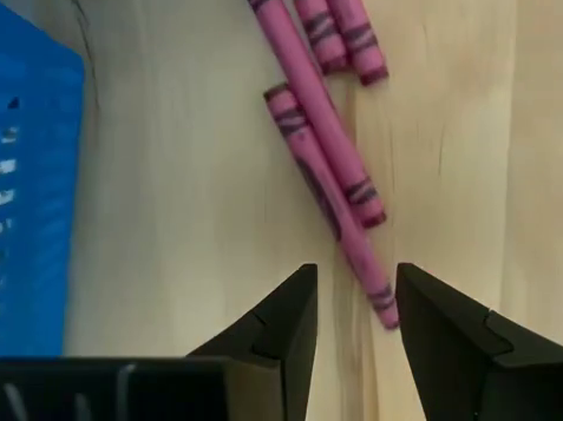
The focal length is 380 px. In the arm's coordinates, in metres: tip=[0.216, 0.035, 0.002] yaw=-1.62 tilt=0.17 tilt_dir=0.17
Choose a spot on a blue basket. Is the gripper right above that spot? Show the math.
Blue basket: pixel (2, 186)
Going straight down, the gripper lands at: (358, 266)
Gap right in the picture ≈ -0.079 m
Gap up in the picture ≈ 0.028 m
Picture right, in the arm's axes = (cos(yaw), sin(yaw)) = (cos(-1.62), sin(-1.62)) = (-0.049, -0.999)
Picture up, in the arm's axes = (-sin(yaw), cos(yaw)) = (0.999, -0.049)
Move = gap right · picture right + gap up · picture up = -0.079 · (-0.049, -0.999) + 0.028 · (0.999, -0.049) = (0.032, 0.078) m
New position = tip + move = (0.216, 0.035) + (0.032, 0.078) = (0.248, 0.113) m
Length of the move = √(0.032² + 0.078²) = 0.084 m
Lined up (within 0.02 m)? 0.084 ≥ 0.02, so no
